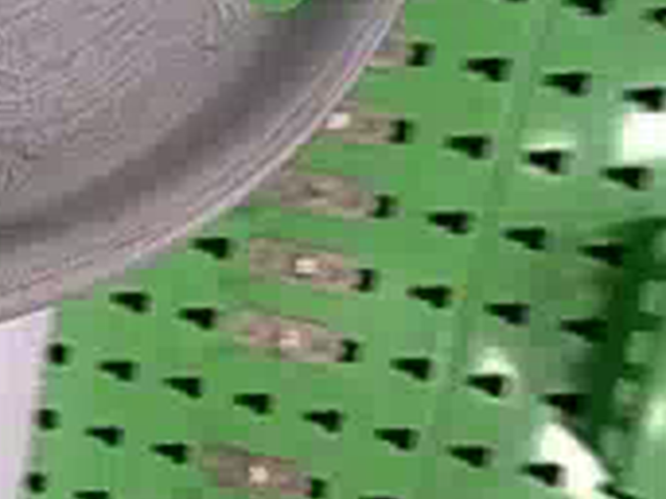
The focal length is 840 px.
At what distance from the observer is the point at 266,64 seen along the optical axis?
176mm

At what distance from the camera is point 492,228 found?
567mm

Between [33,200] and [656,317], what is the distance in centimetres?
43.5

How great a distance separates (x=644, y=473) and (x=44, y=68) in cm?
44.1

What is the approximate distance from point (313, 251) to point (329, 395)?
0.099 meters

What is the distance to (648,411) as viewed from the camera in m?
0.498

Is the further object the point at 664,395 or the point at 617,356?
the point at 617,356

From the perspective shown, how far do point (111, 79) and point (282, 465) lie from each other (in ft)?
1.485

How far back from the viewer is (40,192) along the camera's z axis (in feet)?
0.507

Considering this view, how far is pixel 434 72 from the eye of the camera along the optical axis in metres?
0.563

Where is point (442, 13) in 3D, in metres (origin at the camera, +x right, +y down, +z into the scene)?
(0.066, -0.149, 0.561)

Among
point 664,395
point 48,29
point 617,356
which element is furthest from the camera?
point 617,356

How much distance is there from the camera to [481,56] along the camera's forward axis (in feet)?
1.841

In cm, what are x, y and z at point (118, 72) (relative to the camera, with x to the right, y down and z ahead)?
(-4.3, -3.5, 16.6)

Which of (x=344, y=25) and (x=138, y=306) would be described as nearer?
(x=344, y=25)

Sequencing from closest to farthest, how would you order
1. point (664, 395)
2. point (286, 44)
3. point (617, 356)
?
point (286, 44) → point (664, 395) → point (617, 356)

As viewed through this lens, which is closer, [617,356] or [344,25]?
[344,25]

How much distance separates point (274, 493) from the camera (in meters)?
0.579

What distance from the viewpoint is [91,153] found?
0.160m

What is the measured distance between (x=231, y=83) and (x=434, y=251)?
1.325 feet

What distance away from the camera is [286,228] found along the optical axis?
570 millimetres

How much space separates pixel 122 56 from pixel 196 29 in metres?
0.018

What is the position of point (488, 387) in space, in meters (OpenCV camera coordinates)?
(0.102, 0.094, 0.581)
